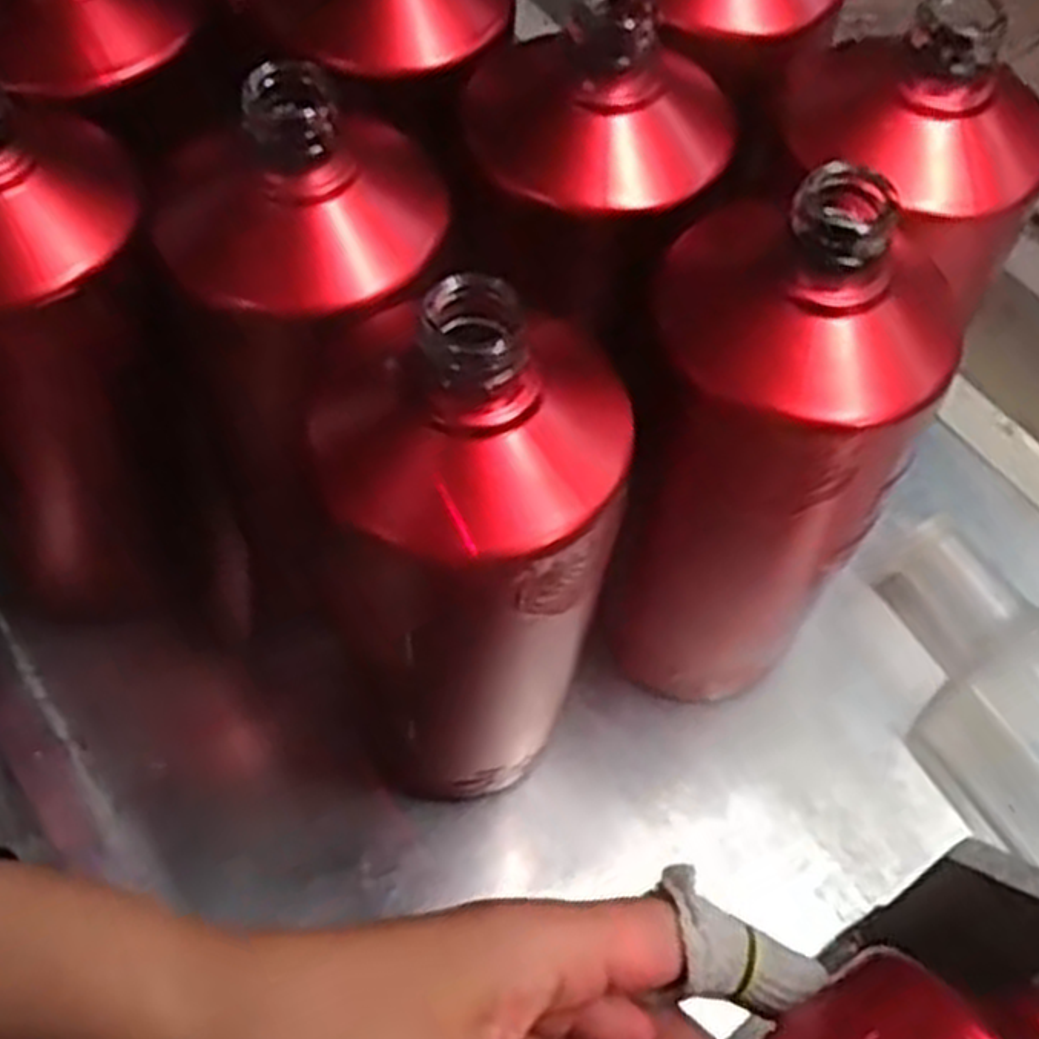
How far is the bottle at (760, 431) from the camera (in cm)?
38.0
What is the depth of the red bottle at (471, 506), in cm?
35.7
